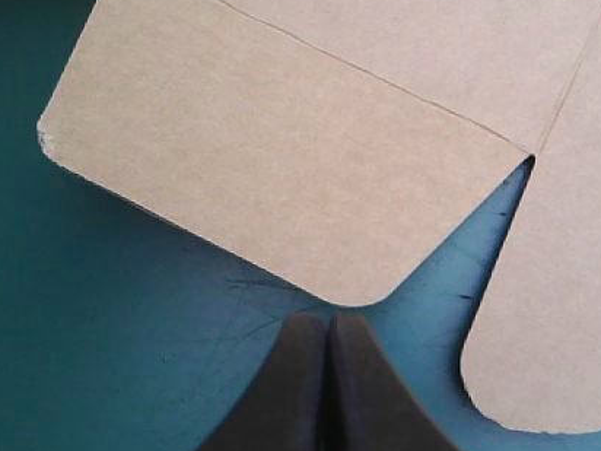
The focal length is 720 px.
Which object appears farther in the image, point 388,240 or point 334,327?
point 388,240

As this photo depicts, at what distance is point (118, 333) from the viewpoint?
0.933 ft

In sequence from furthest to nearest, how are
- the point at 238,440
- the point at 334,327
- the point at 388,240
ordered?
the point at 388,240 → the point at 334,327 → the point at 238,440

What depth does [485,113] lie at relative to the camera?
0.877ft

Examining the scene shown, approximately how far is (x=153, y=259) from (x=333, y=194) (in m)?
0.08

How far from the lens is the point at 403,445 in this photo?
8.2 cm

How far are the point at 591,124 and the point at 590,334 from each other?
0.08 metres

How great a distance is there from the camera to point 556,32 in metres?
0.27

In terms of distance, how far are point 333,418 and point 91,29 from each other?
0.707 feet

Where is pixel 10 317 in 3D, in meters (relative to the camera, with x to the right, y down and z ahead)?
(-0.113, 0.035, 0.288)

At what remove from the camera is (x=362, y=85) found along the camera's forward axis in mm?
266

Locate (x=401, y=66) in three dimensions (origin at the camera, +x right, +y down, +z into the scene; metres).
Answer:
(0.038, -0.060, 0.268)

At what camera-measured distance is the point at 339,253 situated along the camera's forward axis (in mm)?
257

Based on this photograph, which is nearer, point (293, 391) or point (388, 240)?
point (293, 391)

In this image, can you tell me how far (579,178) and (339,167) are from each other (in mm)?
92

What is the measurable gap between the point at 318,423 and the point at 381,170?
17.3cm

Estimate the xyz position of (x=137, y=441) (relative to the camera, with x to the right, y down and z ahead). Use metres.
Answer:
(-0.061, 0.080, 0.279)

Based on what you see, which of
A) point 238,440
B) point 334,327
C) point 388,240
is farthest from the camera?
point 388,240

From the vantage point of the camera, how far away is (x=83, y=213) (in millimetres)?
291

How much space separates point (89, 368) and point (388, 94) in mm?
155

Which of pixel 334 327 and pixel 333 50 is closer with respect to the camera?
pixel 334 327

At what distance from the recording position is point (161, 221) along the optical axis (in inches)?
11.36

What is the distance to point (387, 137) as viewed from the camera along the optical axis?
0.866 feet
